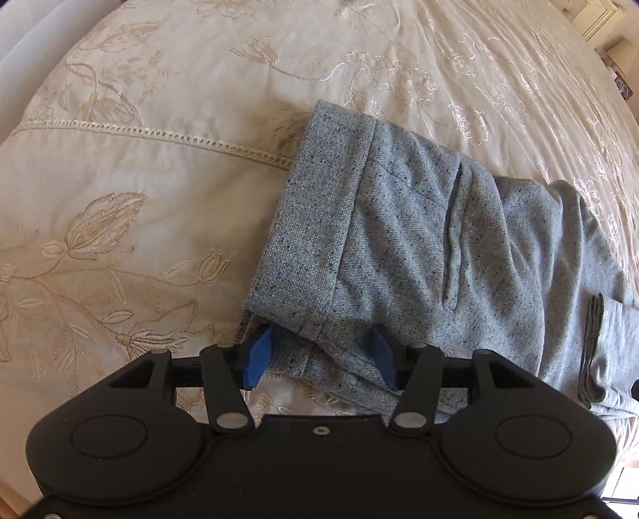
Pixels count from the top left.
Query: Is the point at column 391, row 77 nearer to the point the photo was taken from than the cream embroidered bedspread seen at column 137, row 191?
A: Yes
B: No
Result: B
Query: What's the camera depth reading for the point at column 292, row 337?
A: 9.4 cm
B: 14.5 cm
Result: B
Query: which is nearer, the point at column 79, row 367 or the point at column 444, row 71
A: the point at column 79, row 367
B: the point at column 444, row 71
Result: A
